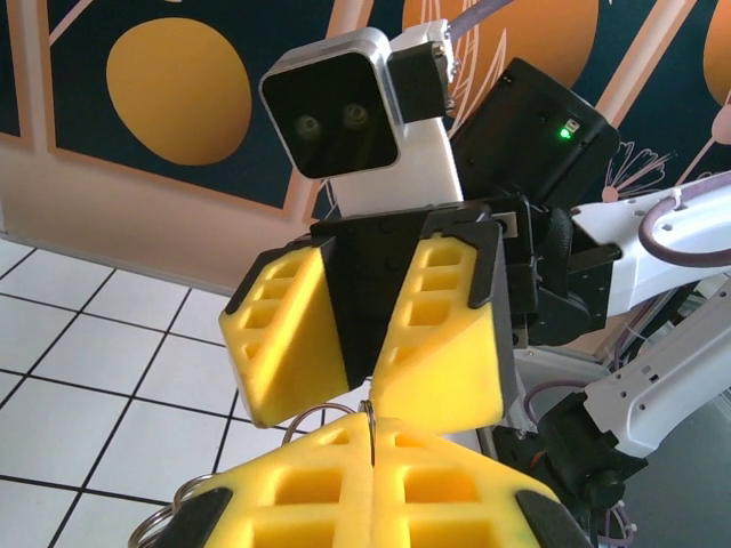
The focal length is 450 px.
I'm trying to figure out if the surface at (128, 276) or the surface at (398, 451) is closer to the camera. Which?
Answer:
The surface at (398, 451).
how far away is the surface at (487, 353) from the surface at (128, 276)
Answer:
They're about 59.3 cm apart.
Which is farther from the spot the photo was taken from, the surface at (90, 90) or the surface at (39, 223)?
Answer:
The surface at (39, 223), I'd say.
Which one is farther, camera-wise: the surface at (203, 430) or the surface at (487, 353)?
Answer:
The surface at (203, 430).
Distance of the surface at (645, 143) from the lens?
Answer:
It's about 60.2 cm away.
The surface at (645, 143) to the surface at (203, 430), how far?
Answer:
approx 65.3 cm
